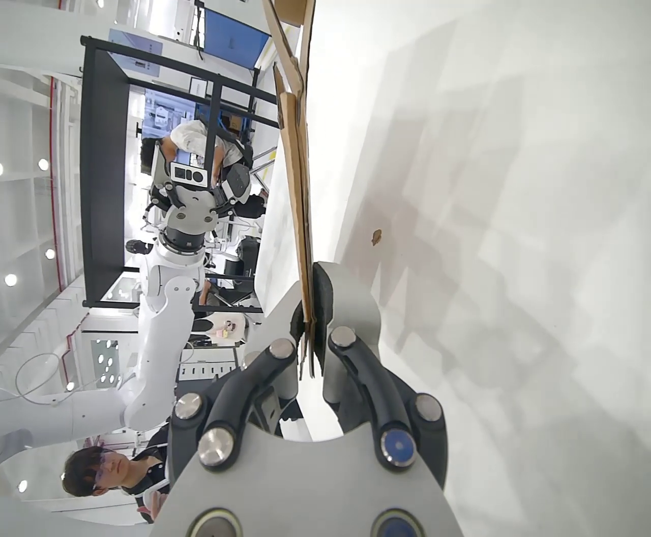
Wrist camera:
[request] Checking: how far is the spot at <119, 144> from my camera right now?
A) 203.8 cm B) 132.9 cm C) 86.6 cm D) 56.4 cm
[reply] C)
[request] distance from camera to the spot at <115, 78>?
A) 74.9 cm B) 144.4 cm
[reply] A)
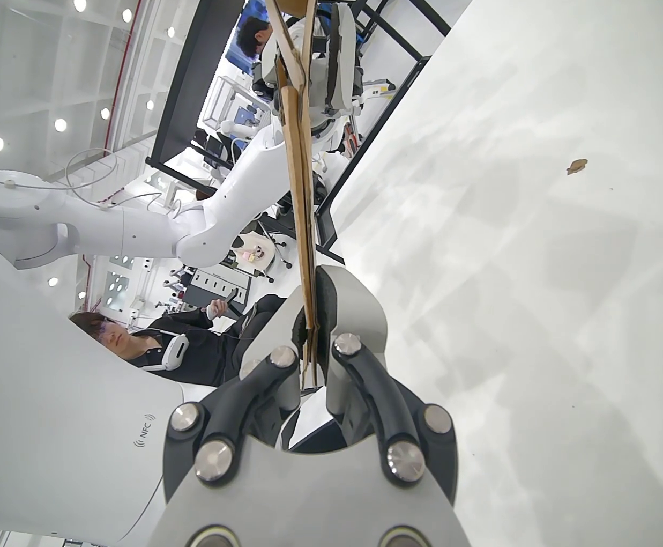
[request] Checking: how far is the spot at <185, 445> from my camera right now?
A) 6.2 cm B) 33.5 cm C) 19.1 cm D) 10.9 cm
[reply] A)
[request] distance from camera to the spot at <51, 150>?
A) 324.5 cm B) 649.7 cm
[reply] A)
